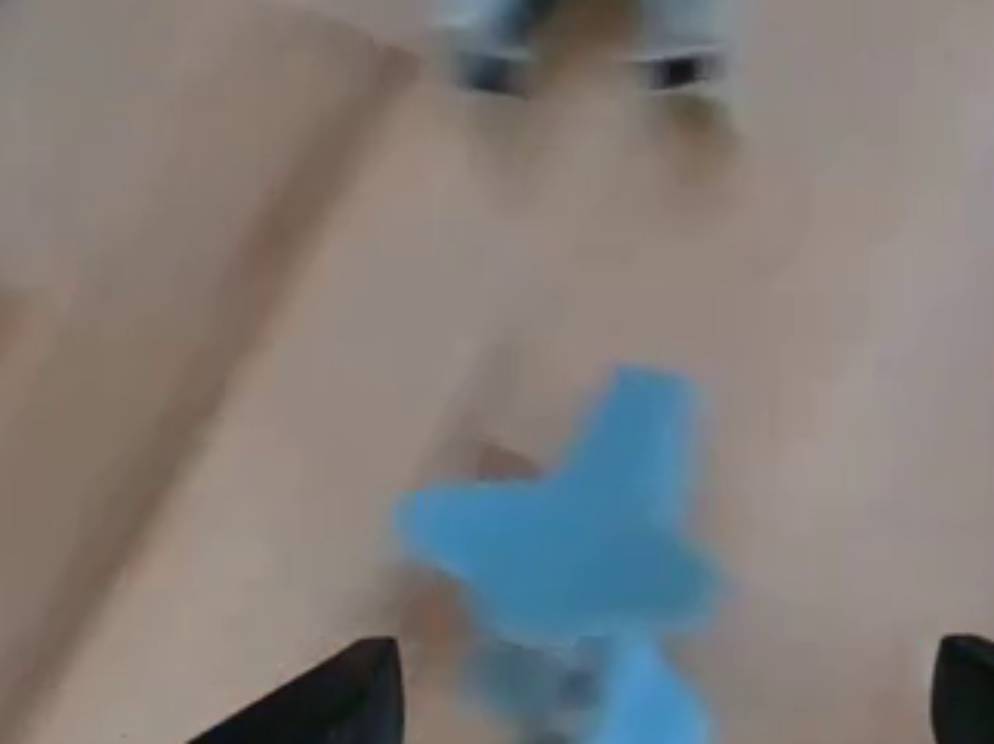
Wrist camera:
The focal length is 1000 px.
The gripper is lined up with the light blue staple remover at column 566, row 594 once it moves 1.3 centimeters to the left and 0.7 centimeters up.
The light blue staple remover at column 566, row 594 has a depth from the camera of 11.1 centimeters.
